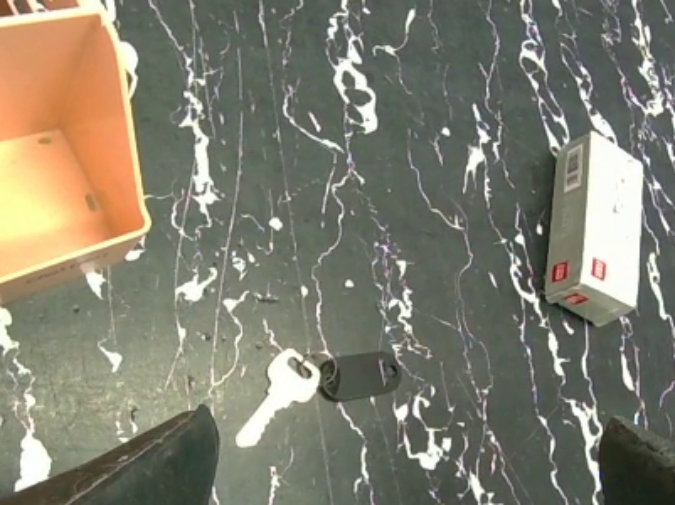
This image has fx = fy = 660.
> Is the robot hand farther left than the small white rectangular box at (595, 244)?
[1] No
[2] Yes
[2] Yes
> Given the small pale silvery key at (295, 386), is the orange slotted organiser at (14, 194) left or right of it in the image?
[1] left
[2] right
[1] left
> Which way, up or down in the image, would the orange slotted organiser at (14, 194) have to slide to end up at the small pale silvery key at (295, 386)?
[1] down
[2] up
[1] down
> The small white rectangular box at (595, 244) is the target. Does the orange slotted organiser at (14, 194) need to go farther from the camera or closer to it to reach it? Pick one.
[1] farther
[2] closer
[1] farther
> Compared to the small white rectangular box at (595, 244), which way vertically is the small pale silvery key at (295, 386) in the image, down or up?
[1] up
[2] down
[2] down
